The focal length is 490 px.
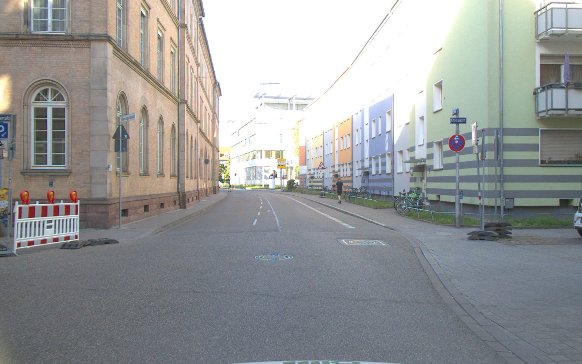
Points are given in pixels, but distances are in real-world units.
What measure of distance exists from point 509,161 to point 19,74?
17382 millimetres

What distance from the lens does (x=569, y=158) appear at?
1893 centimetres

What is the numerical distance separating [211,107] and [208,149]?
6.22 metres

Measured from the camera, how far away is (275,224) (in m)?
17.4

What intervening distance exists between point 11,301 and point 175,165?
21.5m

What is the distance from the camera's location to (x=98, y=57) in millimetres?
15867

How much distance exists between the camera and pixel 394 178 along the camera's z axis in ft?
105

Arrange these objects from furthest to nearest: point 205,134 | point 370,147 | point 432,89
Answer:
1. point 205,134
2. point 370,147
3. point 432,89

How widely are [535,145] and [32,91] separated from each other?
17921 mm

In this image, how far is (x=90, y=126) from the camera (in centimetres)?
1593

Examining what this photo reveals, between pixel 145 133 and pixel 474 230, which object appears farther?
pixel 145 133

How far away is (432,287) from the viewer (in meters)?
7.21

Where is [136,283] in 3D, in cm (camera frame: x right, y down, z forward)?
(-236, 148, 726)

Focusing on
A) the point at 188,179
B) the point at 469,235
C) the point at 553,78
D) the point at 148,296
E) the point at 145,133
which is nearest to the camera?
the point at 148,296

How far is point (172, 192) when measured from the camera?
2636cm

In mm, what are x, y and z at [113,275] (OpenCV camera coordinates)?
(-2991, 1506, 8025)

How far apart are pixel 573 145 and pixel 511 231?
726cm

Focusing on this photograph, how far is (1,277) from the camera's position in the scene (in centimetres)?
793

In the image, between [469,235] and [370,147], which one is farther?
[370,147]

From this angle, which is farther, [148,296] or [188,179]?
[188,179]

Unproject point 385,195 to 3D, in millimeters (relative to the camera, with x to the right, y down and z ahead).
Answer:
(5928, 1011, 32428)

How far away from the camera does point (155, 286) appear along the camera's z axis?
278 inches

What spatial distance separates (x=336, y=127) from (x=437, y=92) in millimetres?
31661
